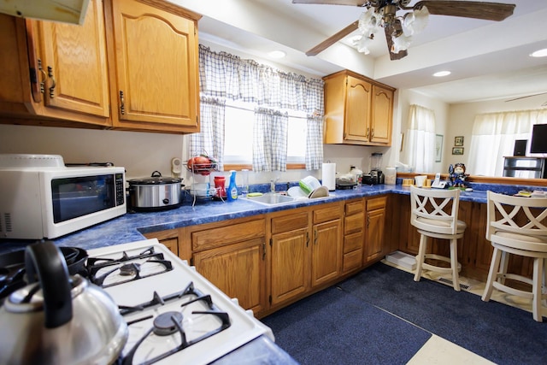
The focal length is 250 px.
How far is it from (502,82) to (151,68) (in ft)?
16.4

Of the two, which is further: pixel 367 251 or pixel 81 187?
pixel 367 251

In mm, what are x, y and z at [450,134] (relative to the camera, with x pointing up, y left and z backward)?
(1053, -3903, -5492)

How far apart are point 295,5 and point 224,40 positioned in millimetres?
623

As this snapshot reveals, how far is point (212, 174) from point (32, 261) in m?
1.86

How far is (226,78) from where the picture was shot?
2123 millimetres

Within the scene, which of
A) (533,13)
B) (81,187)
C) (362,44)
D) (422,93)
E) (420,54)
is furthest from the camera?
(422,93)

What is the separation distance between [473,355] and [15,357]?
216cm

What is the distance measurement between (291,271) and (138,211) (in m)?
1.20

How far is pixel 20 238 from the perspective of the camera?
103cm

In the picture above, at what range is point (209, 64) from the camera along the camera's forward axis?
2021 millimetres

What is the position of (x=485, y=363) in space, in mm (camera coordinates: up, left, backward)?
(-1073, -1258, -1478)

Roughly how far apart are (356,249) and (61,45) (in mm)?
2659

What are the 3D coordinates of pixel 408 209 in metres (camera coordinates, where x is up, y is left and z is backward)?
(-0.33, -1.64, -3.03)

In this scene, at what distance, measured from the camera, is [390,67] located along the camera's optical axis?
2848mm

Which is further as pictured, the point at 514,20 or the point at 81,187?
the point at 514,20

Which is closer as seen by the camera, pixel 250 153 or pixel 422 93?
pixel 250 153

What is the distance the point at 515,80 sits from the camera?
380 cm

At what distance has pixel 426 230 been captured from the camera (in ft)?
7.89

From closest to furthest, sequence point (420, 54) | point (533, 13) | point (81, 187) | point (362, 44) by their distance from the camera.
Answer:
point (81, 187), point (362, 44), point (533, 13), point (420, 54)

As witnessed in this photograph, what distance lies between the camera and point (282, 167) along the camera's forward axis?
260cm

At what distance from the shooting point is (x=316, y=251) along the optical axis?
7.13 feet

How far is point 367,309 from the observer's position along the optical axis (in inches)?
78.8
